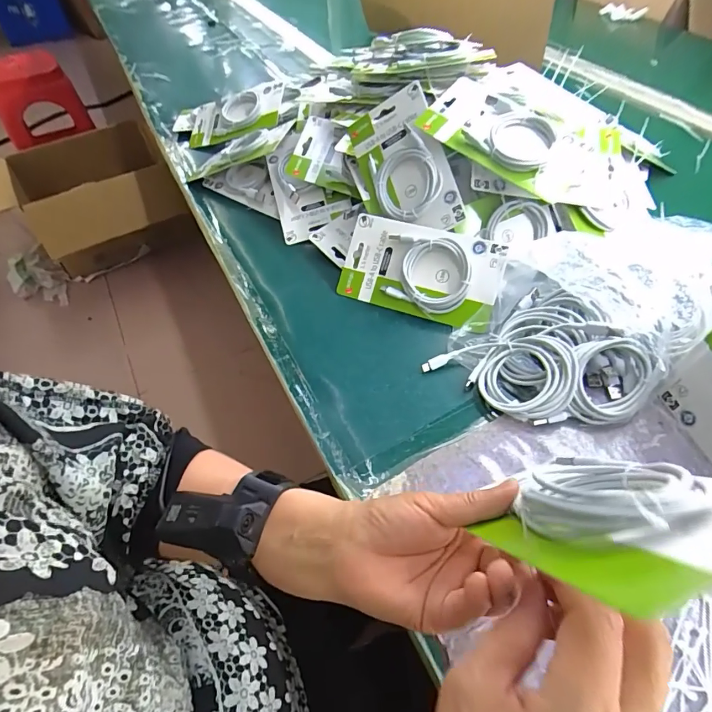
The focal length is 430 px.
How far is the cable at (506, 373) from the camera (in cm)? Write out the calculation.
Edge pixels: (424, 365), (570, 404)
Actual size ~ 14.8 cm
Apparent size = sqrt((570 - 424)**2 + (404 - 365)**2) = 151 px
Distance = focal length * actual size / apparent size = 430 * 14.8 / 151 = 42.1 cm
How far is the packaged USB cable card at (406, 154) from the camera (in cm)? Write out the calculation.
Edge pixels: (408, 84), (460, 230)
Actual size ~ 18.5 cm
Apparent size = sqrt((460 - 408)**2 + (230 - 84)**2) = 155 px
Distance = focal length * actual size / apparent size = 430 * 18.5 / 155 = 51.3 cm
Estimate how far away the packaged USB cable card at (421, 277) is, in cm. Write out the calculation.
Edge pixels: (346, 252), (497, 294)
Actual size ~ 17.9 cm
Apparent size = sqrt((497 - 346)**2 + (294 - 252)**2) = 157 px
Distance = focal length * actual size / apparent size = 430 * 17.9 / 157 = 49.0 cm
